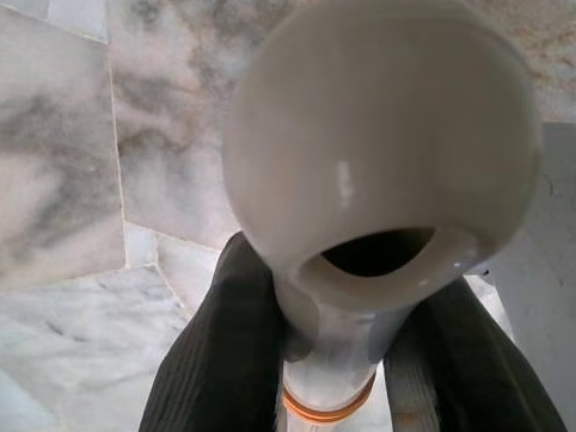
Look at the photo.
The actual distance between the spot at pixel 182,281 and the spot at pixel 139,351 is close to 159 millimetres.
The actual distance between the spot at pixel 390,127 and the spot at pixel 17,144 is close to 755 millimetres.
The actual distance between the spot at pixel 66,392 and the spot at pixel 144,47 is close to 599 millimetres.
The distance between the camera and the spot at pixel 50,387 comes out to 845 millimetres.
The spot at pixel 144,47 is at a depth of 635 millimetres.
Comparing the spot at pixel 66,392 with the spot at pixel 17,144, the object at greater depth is the spot at pixel 66,392.
